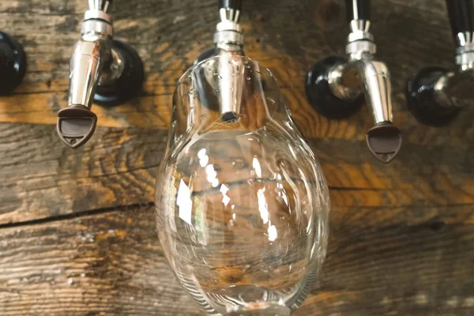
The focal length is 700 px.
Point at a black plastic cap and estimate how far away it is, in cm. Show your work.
Location: (125, 80)
Endpoints: (110, 106), (134, 50)
Size in pixels = sqrt((134 - 110)**2 + (106 - 50)**2) = 61 px
Actual size ~ 5.9 cm
Distance from the camera = focal length * actual size / size in pixels = 700 * 5.9 / 61 = 67.7 cm
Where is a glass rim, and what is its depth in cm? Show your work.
Location: (216, 57)
Endpoints: (178, 79), (267, 67)
Size in pixels = sqrt((267 - 178)**2 + (79 - 67)**2) = 90 px
Actual size ~ 7.4 cm
Distance from the camera = focal length * actual size / size in pixels = 700 * 7.4 / 90 = 57.6 cm
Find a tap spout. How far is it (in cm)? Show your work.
Location: (376, 89)
Endpoints: (368, 60), (385, 123)
Size in pixels = sqrt((385 - 368)**2 + (123 - 60)**2) = 65 px
Actual size ~ 5.4 cm
Distance from the camera = focal length * actual size / size in pixels = 700 * 5.4 / 65 = 58.2 cm
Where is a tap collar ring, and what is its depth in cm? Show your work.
Location: (97, 28)
Endpoints: (82, 26), (113, 30)
Size in pixels = sqrt((113 - 82)**2 + (30 - 26)**2) = 31 px
Actual size ~ 2.6 cm
Distance from the camera = focal length * actual size / size in pixels = 700 * 2.6 / 31 = 58.7 cm
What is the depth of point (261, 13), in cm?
72.0
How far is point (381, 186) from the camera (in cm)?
71.2
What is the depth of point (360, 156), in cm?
71.3
